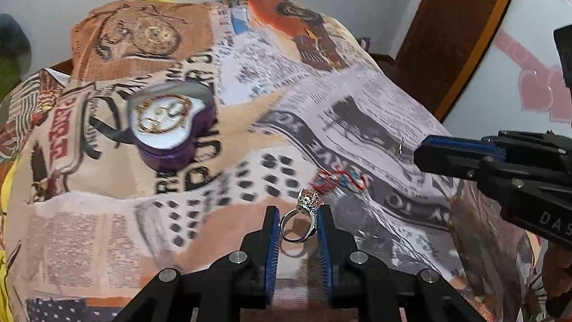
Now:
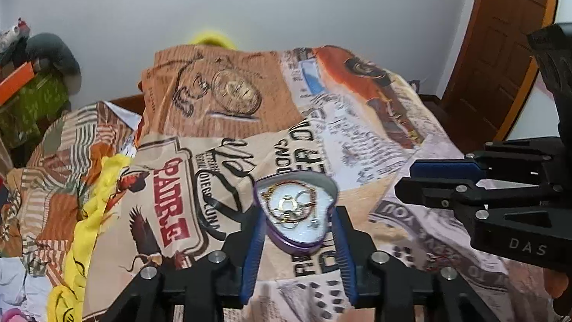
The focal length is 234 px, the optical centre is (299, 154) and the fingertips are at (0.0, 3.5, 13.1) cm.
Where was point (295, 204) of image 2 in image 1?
[166, 116]
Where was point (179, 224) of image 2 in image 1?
[61, 144]
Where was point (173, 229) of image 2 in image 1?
[56, 150]
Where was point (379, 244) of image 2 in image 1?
[248, 152]
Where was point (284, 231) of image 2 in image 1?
[146, 140]
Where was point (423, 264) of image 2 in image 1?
[311, 180]
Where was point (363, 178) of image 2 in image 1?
[256, 93]
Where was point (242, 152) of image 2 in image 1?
[142, 83]
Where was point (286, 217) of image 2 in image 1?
[153, 127]
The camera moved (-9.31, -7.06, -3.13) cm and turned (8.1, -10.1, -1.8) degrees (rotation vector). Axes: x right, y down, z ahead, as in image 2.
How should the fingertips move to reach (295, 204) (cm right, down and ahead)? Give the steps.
In image 1: (166, 116)
Lens distortion: too large to triangulate
Depth by eye ≈ 26.4 cm
Right of the camera ≈ -0.5 cm
Down from the camera ≈ 5.8 cm
From the fingertips = (right, down, depth) − fingertips = (-0.5, 5.8, 26.4) − (0.0, 3.5, 13.1) = (-0.5, 2.3, 13.3) cm
Would closing now pinch that exact spot? no
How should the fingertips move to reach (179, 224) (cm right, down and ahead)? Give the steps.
In image 1: (61, 144)
Lens distortion: too large to triangulate
Depth by eye ≈ 22.4 cm
Right of the camera ≈ -13.3 cm
Down from the camera ≈ 7.7 cm
From the fingertips = (right, down, depth) − fingertips = (-13.3, 7.7, 22.4) − (0.0, 3.5, 13.1) = (-13.3, 4.2, 9.3) cm
Would closing now pinch that exact spot? no
